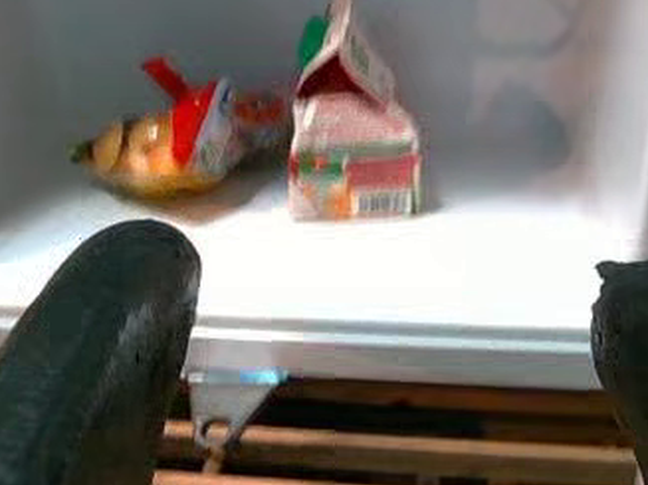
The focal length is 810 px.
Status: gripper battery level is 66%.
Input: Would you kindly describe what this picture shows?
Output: A carton and a colourful packet sit on a white surface between two dark gripper fingers, with wooden slats visible below.
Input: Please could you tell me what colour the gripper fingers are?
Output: The gripper fingers are black.
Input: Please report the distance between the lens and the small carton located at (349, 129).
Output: That's 40.8 cm.
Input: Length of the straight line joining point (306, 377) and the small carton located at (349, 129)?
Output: roughly 12.5 cm
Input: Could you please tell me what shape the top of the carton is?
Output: The top of the carton is peaked, like a gabled roof.
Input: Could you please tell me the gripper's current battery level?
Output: The gripper's battery level is 66%.
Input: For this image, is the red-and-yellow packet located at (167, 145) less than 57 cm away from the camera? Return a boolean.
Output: true
